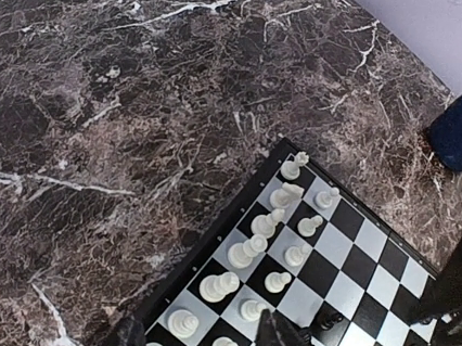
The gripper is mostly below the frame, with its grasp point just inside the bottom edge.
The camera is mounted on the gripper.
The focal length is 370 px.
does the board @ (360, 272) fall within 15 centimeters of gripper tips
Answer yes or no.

No.

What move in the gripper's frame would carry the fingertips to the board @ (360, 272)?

Right 14.2 centimeters / down 14.0 centimeters / forward 15.2 centimeters.

